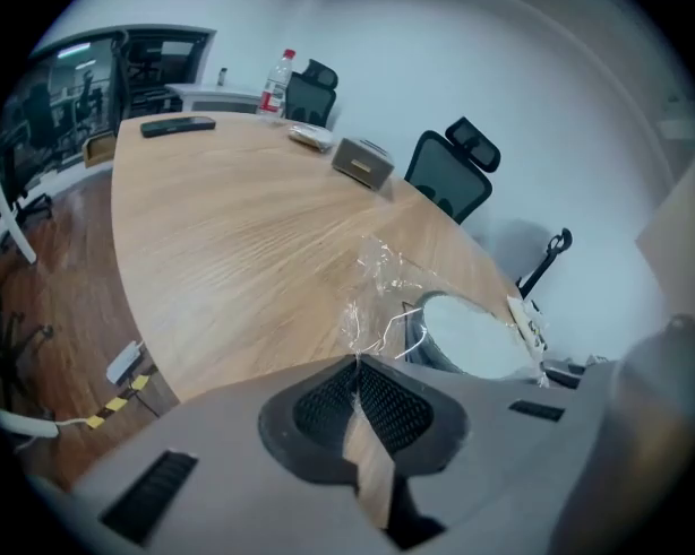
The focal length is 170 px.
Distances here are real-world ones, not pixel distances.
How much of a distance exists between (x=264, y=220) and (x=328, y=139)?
40.1 cm

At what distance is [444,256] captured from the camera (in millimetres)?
314

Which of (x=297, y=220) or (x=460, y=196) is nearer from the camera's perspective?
(x=297, y=220)

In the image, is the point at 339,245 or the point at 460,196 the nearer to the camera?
the point at 339,245

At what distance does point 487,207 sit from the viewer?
1056 mm

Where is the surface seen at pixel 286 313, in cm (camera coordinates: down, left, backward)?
(2.5, 4.2, -11.3)

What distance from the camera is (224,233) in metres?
0.126

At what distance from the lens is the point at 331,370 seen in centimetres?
9.0

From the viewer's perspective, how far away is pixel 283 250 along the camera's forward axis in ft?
0.475

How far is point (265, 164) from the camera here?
224mm

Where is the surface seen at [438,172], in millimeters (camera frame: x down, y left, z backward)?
(-572, -489, -769)

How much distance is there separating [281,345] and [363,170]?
1.167 ft

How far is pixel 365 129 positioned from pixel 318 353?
174.5 centimetres

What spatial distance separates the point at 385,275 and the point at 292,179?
7.71 inches

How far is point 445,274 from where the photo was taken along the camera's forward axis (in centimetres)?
26.6

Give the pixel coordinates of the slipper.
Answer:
(478, 337)

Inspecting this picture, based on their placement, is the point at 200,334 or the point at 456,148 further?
the point at 456,148

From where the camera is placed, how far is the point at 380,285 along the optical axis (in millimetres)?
171
